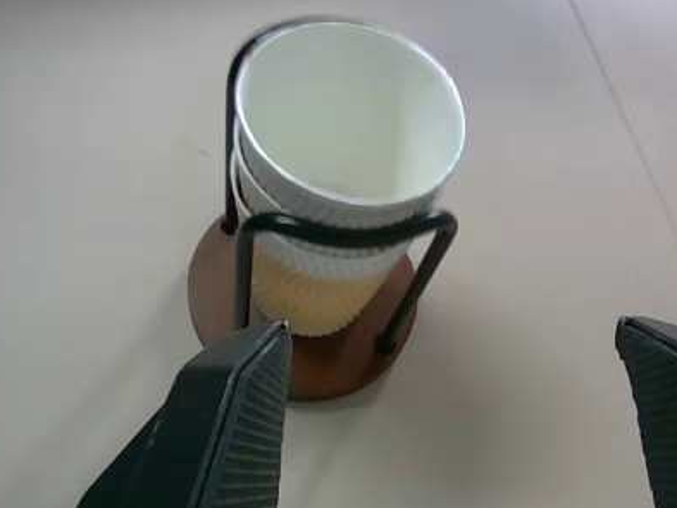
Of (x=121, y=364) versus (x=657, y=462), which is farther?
(x=121, y=364)

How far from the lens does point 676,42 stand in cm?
45.6

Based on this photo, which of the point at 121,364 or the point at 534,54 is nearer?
the point at 121,364

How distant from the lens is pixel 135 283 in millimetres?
309

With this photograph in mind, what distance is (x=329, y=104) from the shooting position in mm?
246

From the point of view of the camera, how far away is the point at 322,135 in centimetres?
25.7

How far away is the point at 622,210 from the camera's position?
0.376 metres

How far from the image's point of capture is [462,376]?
31.0cm

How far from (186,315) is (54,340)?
0.055 meters

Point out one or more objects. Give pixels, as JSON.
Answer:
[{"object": "cups", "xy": [343, 186]}]

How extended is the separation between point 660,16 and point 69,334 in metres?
0.431

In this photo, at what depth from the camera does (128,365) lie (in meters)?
0.291

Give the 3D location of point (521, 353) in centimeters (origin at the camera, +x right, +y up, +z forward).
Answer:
(8.8, -4.8, 32.0)

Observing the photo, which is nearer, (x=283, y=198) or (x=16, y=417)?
(x=283, y=198)

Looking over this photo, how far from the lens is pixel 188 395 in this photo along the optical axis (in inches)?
2.98

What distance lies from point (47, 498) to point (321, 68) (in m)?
0.191

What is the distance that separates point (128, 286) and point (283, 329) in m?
0.223

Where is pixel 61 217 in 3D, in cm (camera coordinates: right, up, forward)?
(-12.6, 1.6, 31.9)
